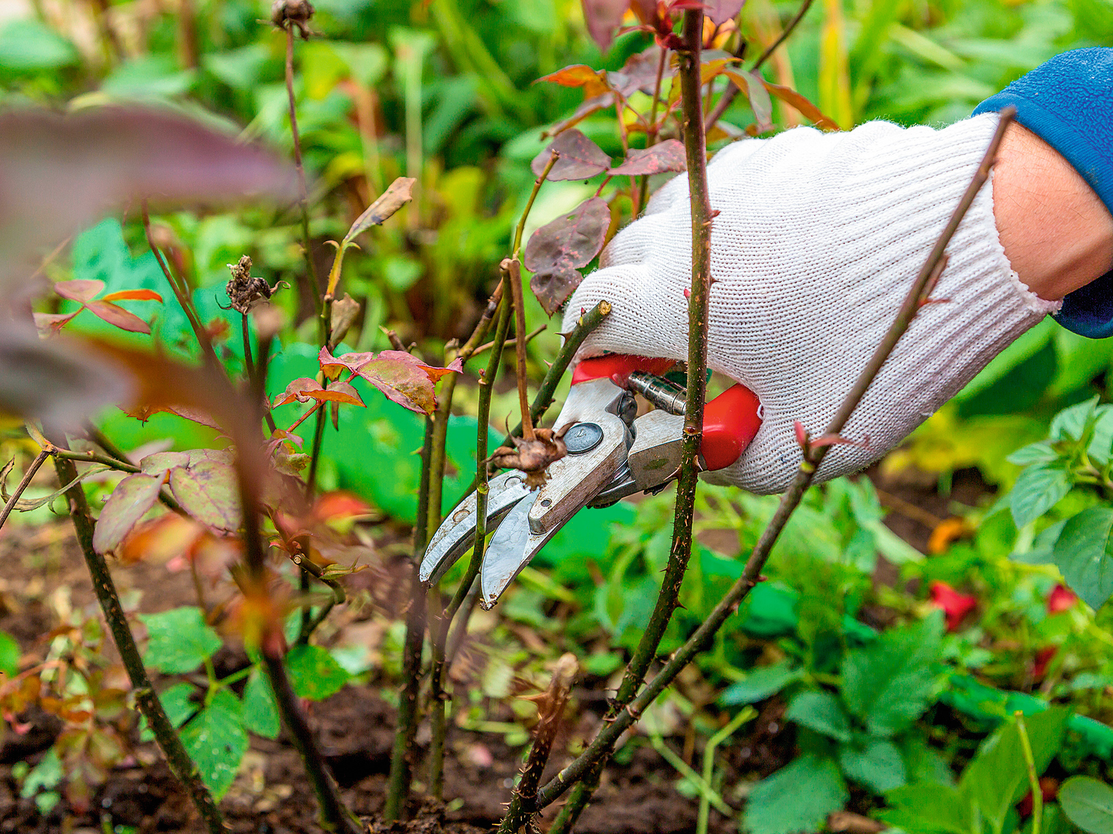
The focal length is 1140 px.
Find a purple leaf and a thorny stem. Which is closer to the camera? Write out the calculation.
Purple leaf: at (566, 252), depth ≈ 35.6 cm
Thorny stem: at (786, 502), depth ≈ 29.2 cm
Comparison: 29.2 < 35.6
Answer: thorny stem
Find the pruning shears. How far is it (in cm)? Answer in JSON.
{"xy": [592, 464], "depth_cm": 35.0}
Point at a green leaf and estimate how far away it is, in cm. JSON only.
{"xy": [893, 676], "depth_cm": 51.5}
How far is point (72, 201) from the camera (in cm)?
16.9
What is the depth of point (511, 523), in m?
0.348
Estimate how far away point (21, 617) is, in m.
0.600
